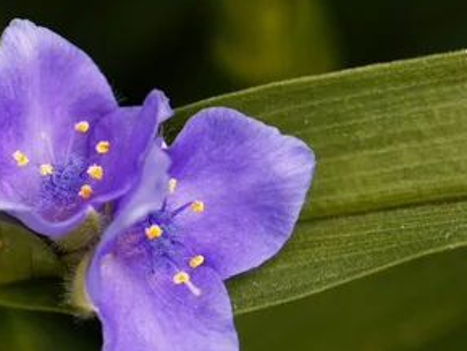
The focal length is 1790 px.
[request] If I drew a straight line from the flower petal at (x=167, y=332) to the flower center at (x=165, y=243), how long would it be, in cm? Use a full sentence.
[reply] A straight line from the flower petal at (x=167, y=332) to the flower center at (x=165, y=243) would be 1.1cm long.
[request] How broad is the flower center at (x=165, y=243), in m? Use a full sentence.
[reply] A grasp on the flower center at (x=165, y=243) requires a jaw opening of about 0.011m.
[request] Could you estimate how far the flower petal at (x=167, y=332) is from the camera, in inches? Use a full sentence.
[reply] From the viewpoint of this photo, the flower petal at (x=167, y=332) is 7.9in away.
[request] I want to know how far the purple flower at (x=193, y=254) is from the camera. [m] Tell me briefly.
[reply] The depth of the purple flower at (x=193, y=254) is 0.209m.
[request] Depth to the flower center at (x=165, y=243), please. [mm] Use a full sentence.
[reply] From the lens, the flower center at (x=165, y=243) is about 208mm away.
